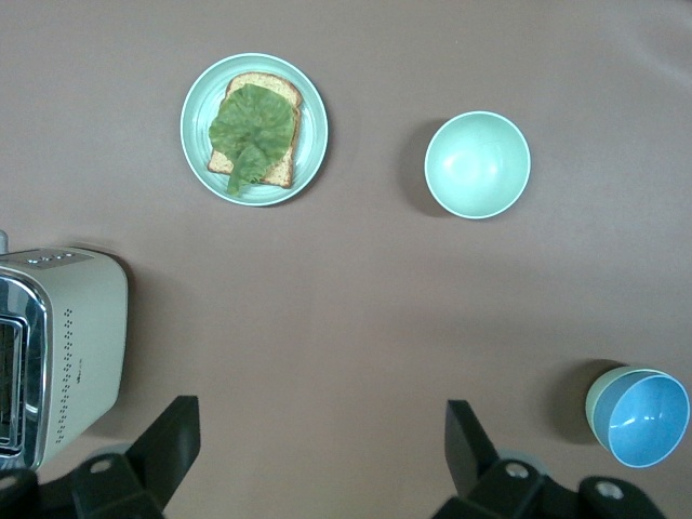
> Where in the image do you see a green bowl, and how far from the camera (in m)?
(x=594, y=398), 0.591 m
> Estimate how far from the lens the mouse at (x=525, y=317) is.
no mouse visible
